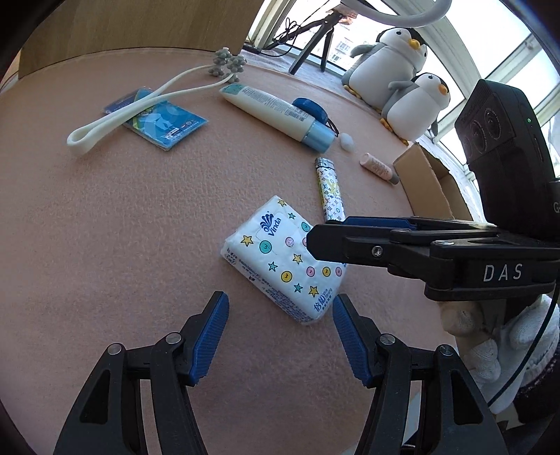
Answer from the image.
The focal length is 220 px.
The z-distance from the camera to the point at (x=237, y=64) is 0.21 m.
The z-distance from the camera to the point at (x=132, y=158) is 0.14 m.
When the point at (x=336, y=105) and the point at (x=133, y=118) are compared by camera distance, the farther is the point at (x=336, y=105).
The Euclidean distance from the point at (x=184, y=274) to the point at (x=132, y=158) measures 0.11 m.
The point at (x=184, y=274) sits 0.12 m from the camera.
